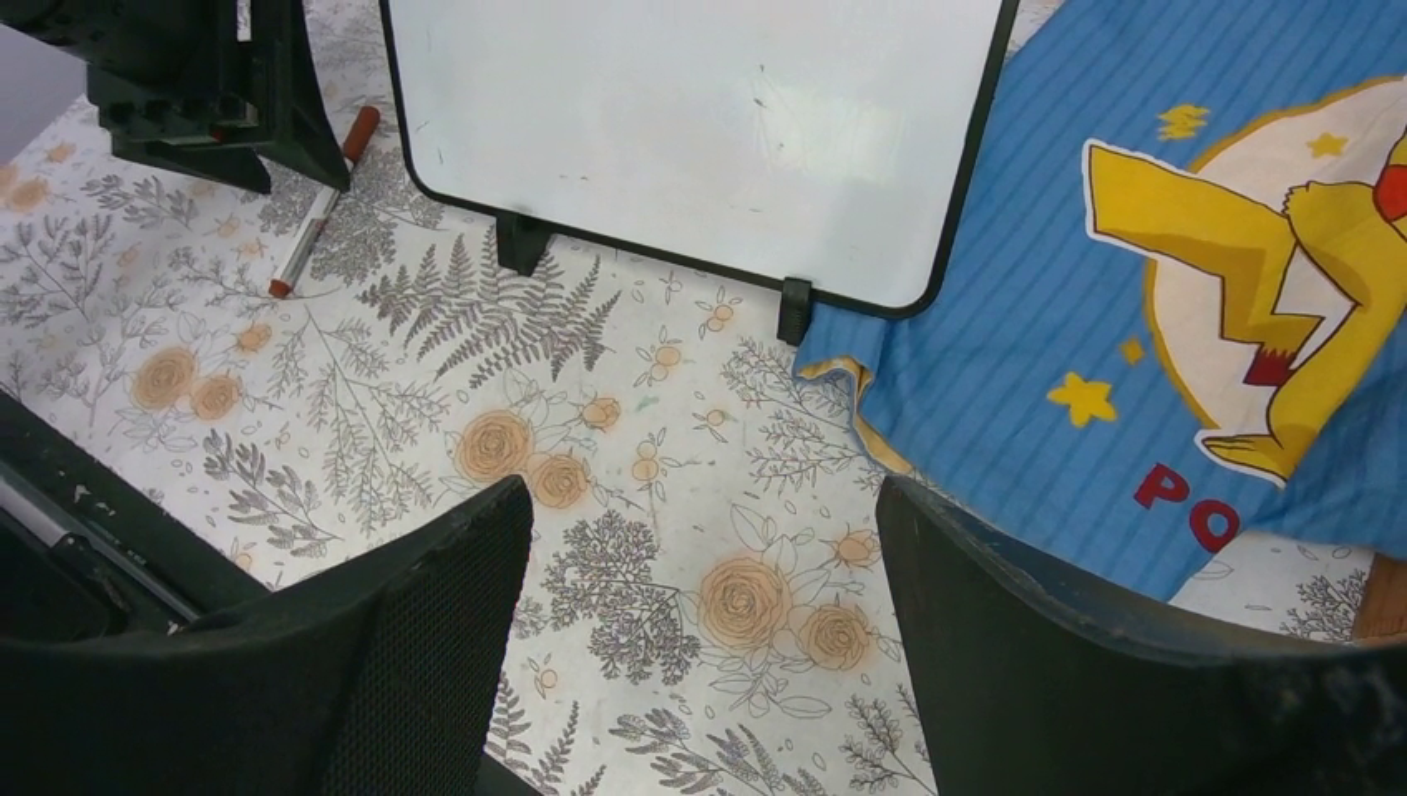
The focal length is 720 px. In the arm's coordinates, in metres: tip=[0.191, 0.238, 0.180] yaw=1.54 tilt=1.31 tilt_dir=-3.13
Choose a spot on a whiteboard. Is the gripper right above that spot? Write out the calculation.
Whiteboard: at (730, 133)
Where the gripper would land: (776, 618)
Gap right in the image ≈ -0.006 m
Gap up in the image ≈ 0.194 m
Image right, in the arm's axes = (cos(yaw), sin(yaw)) = (cos(1.54), sin(1.54)) = (0.031, 1.000)
Image up, in the arm's axes = (-sin(yaw), cos(yaw)) = (-1.000, 0.031)
Move = gap right × image right + gap up × image up = -0.006 × (0.031, 1.000) + 0.194 × (-1.000, 0.031) = (-0.194, 0.000) m
Target = tip + move = (0.191, 0.238) + (-0.194, 0.000) = (-0.003, 0.238) m
Distance to move = √((-0.194)² + 0.000²) = 0.194 m
Lined up (within 0.02 m)? 0.194 ≥ 0.02, so no
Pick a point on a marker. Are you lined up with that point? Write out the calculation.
Marker: at (369, 116)
Where the gripper would land: (776, 618)
Gap right in the image ≈ -0.250 m
Gap up in the image ≈ 0.316 m
Image right, in the arm's axes = (cos(yaw), sin(yaw)) = (cos(1.54), sin(1.54)) = (0.031, 1.000)
Image up, in the arm's axes = (-sin(yaw), cos(yaw)) = (-1.000, 0.031)
Move = gap right × image right + gap up × image up = -0.250 × (0.031, 1.000) + 0.316 × (-1.000, 0.031) = (-0.324, -0.240) m
Target = tip + move = (0.191, 0.238) + (-0.324, -0.240) = (-0.133, -0.002) m
Distance to move = √((-0.324)² + (-0.240)²) = 0.403 m
Lined up (within 0.02 m)? 0.403 ≥ 0.02, so no
